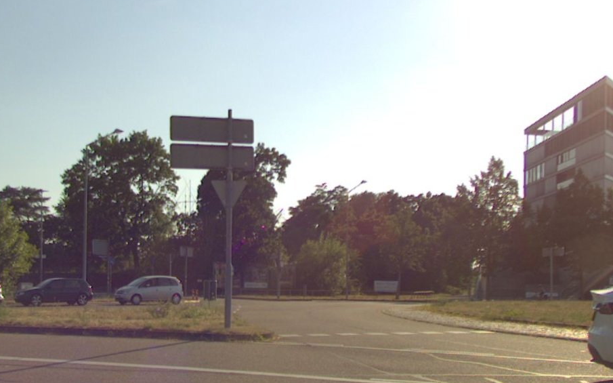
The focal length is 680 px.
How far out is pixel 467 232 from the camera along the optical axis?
216 feet

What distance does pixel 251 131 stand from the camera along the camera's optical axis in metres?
16.1

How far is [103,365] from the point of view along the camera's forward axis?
35.8 feet

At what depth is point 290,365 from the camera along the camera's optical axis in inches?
445

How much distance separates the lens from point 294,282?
78336 millimetres

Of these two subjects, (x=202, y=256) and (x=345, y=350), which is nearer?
(x=345, y=350)

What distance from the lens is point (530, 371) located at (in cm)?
1112

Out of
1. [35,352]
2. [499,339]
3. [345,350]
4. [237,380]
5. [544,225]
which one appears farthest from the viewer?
[544,225]

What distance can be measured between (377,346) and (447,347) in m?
1.46

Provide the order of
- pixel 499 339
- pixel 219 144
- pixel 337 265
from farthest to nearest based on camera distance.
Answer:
pixel 337 265 > pixel 499 339 > pixel 219 144

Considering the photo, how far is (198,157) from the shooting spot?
1548 centimetres

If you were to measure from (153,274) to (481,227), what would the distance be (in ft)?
115

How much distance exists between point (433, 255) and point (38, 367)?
56.4m

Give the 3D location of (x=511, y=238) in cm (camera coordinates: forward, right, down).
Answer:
(6363, 1777, 416)

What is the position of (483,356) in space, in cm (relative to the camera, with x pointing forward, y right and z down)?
(1323, 328, 303)

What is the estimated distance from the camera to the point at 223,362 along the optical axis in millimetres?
11467

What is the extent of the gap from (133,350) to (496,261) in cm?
5624

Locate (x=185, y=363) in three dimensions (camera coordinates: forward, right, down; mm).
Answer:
(11200, -2047, 2840)

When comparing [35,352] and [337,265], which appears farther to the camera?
[337,265]

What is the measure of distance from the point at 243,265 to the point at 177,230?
29.6 feet

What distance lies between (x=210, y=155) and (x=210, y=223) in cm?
5735

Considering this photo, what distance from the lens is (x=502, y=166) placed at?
227ft

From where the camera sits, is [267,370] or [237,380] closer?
[237,380]
